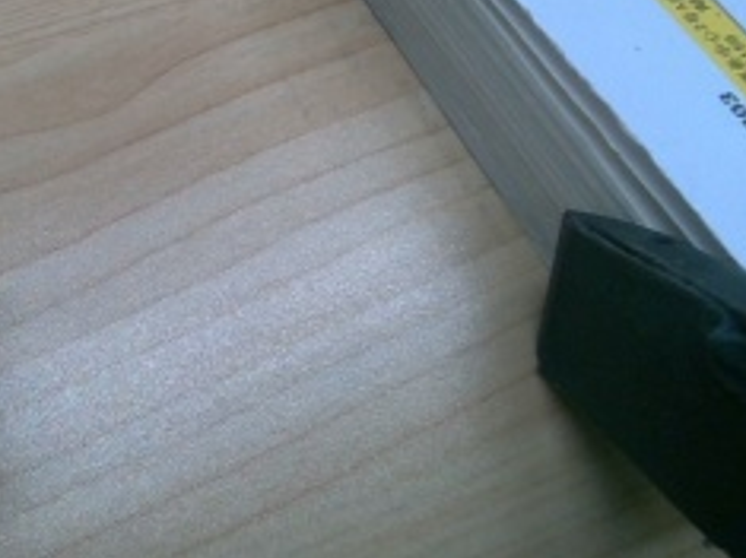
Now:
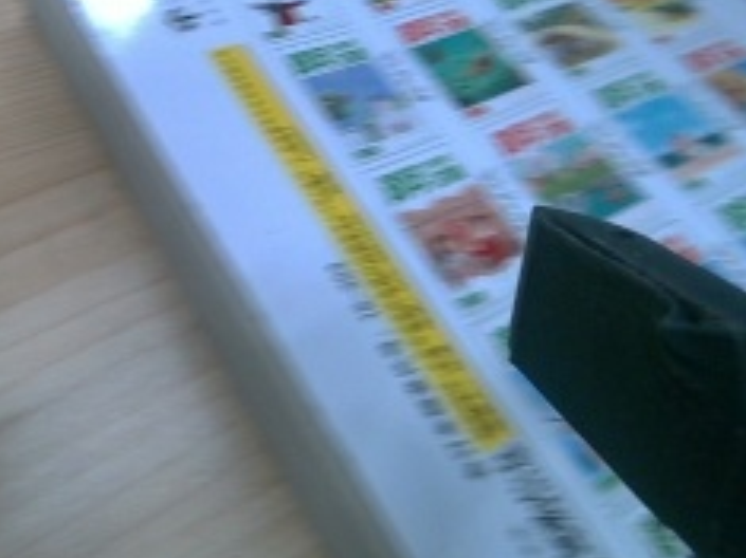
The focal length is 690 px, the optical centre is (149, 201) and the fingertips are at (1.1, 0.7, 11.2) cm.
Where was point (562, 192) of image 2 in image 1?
out of view
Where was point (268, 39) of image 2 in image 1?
out of view
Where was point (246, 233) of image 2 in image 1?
[599, 49]
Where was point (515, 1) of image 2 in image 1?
out of view
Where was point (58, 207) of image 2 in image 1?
[302, 42]
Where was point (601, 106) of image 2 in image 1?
out of view
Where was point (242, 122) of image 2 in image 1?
out of view
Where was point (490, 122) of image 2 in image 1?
out of view
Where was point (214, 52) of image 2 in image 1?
out of view
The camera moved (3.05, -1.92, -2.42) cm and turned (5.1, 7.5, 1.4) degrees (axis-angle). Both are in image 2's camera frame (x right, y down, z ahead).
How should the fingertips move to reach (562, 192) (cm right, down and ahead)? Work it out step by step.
Same point in image 1: out of view, so can't triangulate
Depth ~ 14.6 cm
Right of the camera = (x - centre x) * depth / focal length = (562 - 149) * 14.6 / 690 = 8.7 cm
Down from the camera = (y - centre y) * depth / focal length = (192 - 201) * 14.6 / 690 = -0.2 cm
Offset = (right, down, depth) - fingertips = (8.7, -0.2, 14.6) - (1.1, 0.7, 11.2) = (7.6, -0.9, 3.4) cm
If I closed now, would that point be between the fingertips? no
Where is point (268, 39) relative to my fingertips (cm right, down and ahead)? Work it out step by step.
Same point in image 1: out of view, so can't triangulate
Depth ~ 15.8 cm
Right of the camera = (x - centre x) * depth / focal length = (268 - 149) * 15.8 / 690 = 2.7 cm
Down from the camera = (y - centre y) * depth / focal length = (39 - 201) * 15.8 / 690 = -3.7 cm
Offset = (right, down, depth) - fingertips = (2.7, -3.7, 15.8) - (1.1, 0.7, 11.2) = (1.6, -4.4, 4.6) cm
If I closed now, would that point be between the fingertips? no
